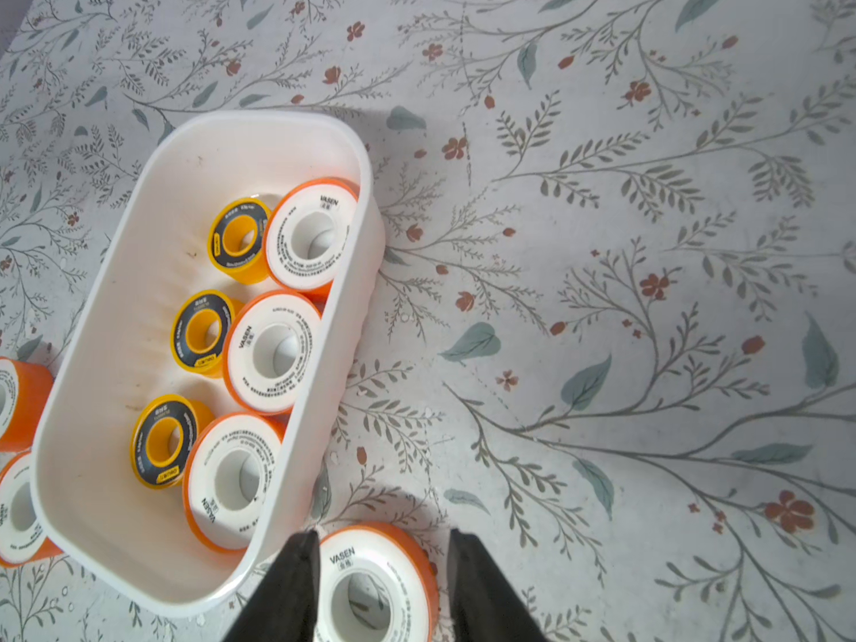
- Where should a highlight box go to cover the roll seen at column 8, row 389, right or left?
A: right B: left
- B
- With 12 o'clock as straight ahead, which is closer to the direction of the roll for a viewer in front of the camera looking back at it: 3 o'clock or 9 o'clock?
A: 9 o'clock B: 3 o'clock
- B
